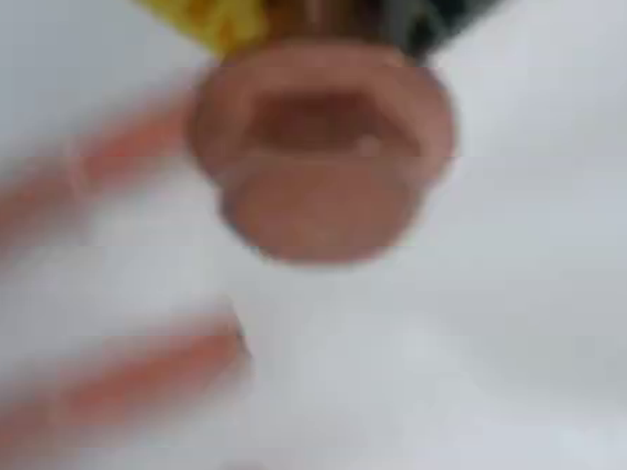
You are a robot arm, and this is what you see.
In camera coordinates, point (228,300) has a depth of 23.3 cm.
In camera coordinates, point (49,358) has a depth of 24.5 cm.
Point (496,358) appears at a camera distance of 24.1 cm.
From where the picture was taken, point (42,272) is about 23.0 cm away.
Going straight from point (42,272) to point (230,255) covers 6.6 cm.
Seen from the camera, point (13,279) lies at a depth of 23.1 cm.
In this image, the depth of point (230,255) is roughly 22.6 cm.
